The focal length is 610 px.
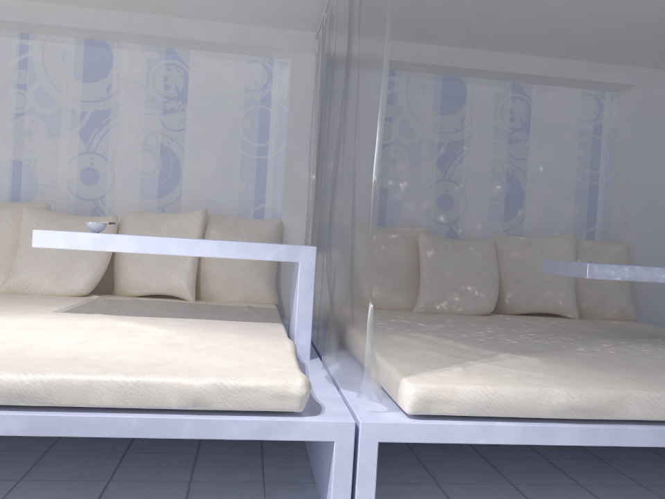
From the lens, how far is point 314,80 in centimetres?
344

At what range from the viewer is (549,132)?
4.04 meters

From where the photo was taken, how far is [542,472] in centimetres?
219

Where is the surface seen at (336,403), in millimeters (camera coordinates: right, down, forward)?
(13, 453, 1807)

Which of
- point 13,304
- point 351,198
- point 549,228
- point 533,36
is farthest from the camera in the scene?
point 549,228

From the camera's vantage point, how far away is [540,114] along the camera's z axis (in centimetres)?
403

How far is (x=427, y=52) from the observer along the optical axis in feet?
12.2

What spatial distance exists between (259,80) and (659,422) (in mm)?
2879

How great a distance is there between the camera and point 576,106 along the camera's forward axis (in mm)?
4061

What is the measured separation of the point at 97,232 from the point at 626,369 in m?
2.09

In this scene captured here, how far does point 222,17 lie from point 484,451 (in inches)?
105

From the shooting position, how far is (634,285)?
3.92 m

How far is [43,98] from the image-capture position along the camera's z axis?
3616 millimetres

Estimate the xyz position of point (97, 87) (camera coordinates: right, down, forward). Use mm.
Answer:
(-1403, -964, 3654)

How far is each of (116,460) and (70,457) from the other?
0.16 m

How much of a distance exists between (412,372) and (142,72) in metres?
2.72

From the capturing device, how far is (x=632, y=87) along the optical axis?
156 inches

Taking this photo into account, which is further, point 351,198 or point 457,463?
point 457,463

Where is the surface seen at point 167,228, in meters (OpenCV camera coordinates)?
(-0.92, -0.12, 3.43)

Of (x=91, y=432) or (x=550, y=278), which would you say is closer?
(x=91, y=432)

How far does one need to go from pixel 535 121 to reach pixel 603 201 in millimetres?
711

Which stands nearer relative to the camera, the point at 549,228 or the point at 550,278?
the point at 550,278

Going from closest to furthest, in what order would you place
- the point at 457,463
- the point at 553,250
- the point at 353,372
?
the point at 353,372 < the point at 457,463 < the point at 553,250
